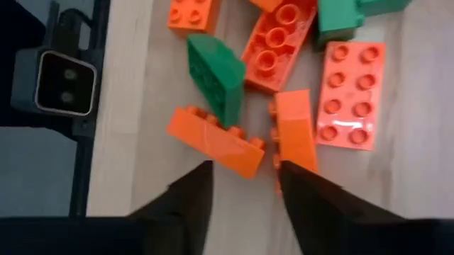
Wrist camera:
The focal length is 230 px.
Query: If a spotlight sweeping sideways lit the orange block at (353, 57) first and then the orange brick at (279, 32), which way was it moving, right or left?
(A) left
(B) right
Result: (A) left
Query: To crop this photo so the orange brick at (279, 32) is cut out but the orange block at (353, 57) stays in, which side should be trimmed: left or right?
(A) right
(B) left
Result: (B) left
